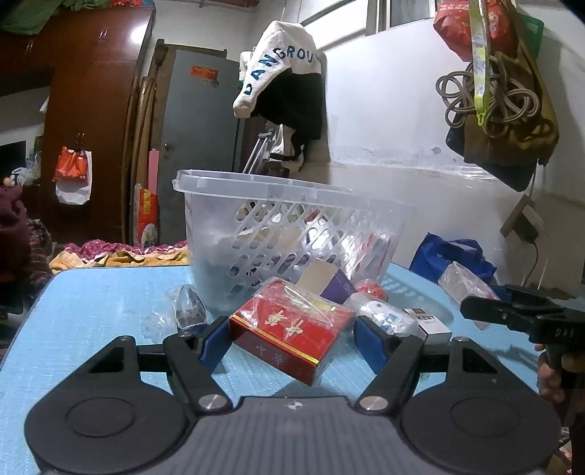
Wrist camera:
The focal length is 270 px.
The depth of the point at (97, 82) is 138.1 centimetres.
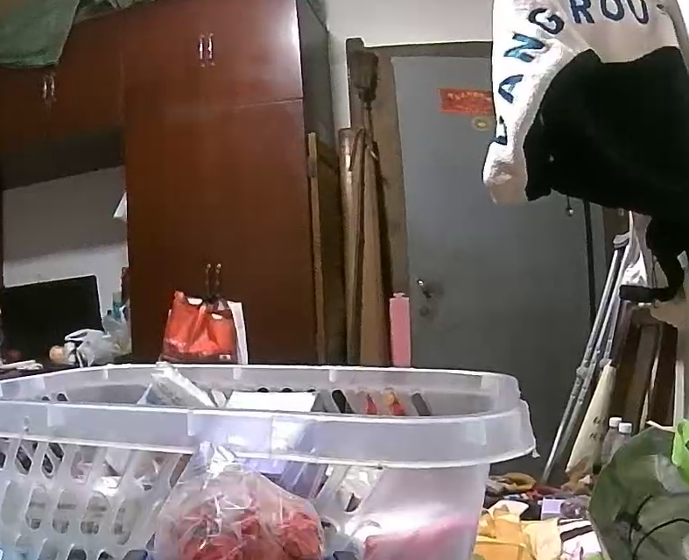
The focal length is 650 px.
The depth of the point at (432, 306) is 265.9 centimetres.
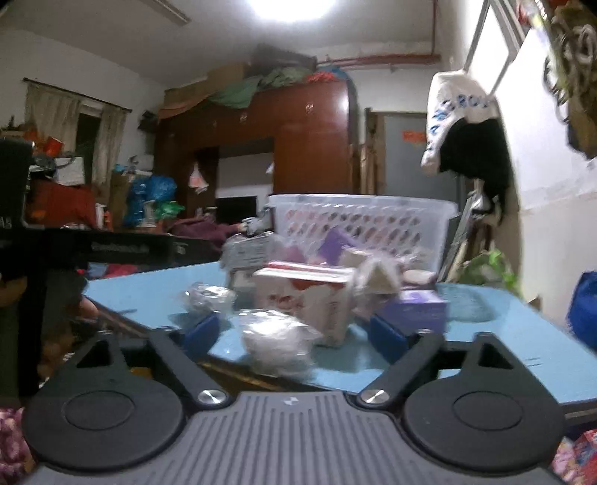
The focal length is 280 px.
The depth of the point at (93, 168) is 285.4 centimetres.
